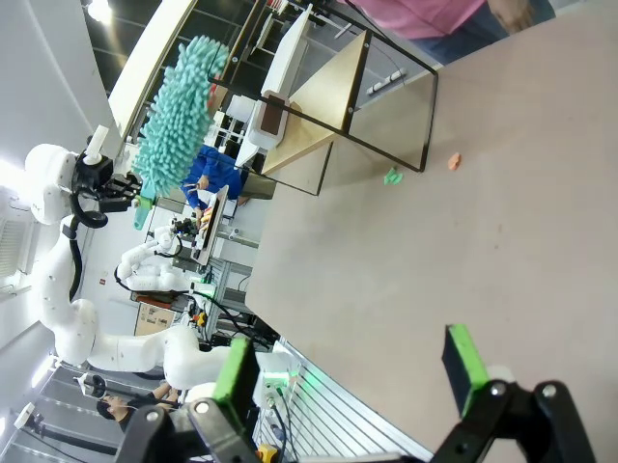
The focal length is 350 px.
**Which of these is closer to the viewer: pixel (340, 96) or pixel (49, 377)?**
pixel (340, 96)

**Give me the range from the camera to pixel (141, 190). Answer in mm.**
575

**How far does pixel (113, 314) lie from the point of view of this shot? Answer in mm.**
4154

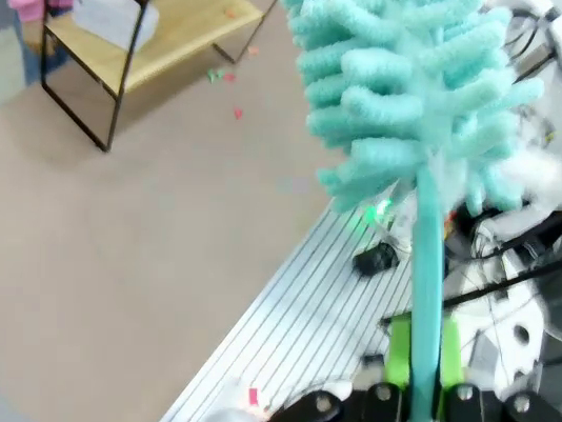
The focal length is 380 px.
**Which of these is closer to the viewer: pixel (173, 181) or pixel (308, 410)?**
pixel (308, 410)

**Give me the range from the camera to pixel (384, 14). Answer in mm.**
118

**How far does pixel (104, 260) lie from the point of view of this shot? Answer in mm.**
551

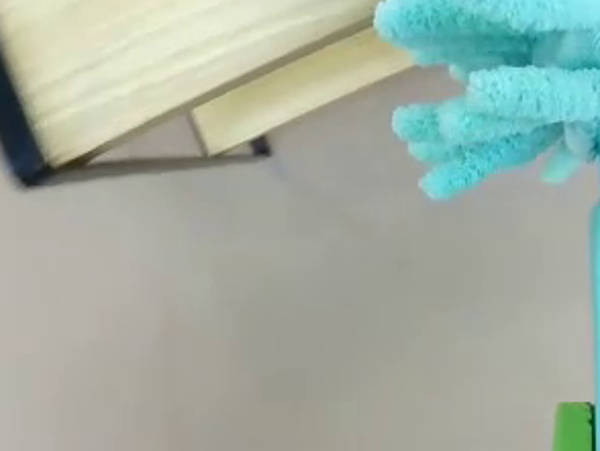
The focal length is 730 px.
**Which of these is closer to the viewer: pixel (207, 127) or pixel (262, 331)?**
pixel (207, 127)

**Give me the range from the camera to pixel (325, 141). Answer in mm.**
498

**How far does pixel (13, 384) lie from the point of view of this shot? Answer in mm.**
485

